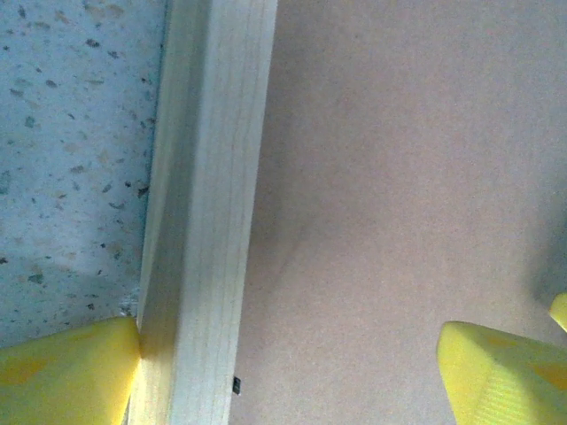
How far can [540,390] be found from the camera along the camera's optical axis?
0.194ft

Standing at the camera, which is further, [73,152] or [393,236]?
[393,236]

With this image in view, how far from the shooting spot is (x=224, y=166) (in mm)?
73

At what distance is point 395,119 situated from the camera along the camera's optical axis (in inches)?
5.59

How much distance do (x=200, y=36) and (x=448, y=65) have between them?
0.419 ft

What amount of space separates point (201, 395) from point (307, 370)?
6.9cm

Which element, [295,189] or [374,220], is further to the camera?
[374,220]

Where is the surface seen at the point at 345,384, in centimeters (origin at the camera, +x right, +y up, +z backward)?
(2.7, -7.6, -15.1)

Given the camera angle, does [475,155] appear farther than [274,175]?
Yes

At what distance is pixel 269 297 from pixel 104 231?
0.191 ft

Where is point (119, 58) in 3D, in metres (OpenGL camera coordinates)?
(-0.041, 0.038, -0.085)

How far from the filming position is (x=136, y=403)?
9.4cm

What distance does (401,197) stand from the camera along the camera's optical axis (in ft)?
0.498

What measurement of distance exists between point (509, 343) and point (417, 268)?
9.1cm

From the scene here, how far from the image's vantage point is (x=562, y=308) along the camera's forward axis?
196mm

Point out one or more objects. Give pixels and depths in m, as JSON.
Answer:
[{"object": "board", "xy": [398, 178], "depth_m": 0.149}]

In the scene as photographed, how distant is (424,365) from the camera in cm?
18.5

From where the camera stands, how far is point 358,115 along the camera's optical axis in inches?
5.15
